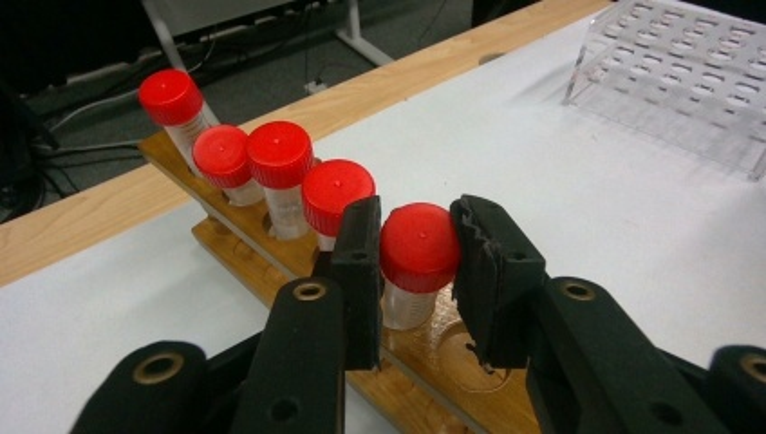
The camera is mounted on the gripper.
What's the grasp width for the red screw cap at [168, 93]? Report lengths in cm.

2.0cm.

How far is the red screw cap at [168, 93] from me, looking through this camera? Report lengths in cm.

15.0cm.

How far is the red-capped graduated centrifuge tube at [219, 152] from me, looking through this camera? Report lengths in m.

0.137m.

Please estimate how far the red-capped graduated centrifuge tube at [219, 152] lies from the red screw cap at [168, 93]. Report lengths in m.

0.037m.

